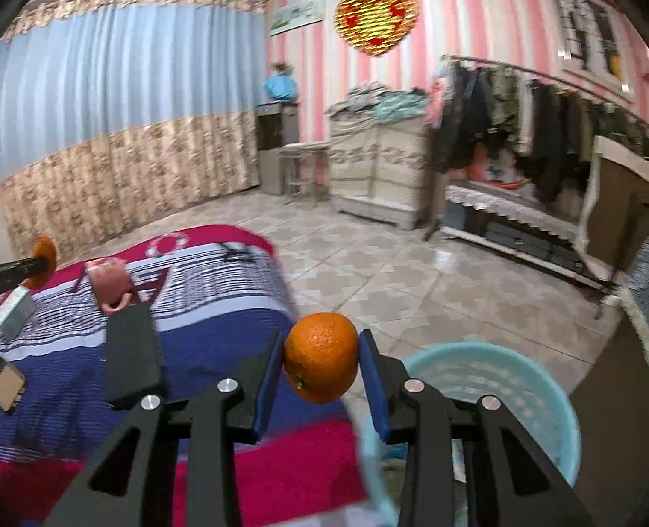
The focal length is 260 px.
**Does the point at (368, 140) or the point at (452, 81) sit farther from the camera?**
The point at (368, 140)

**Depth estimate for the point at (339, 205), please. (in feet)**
~7.0 feet

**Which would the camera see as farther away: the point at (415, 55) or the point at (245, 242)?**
The point at (415, 55)

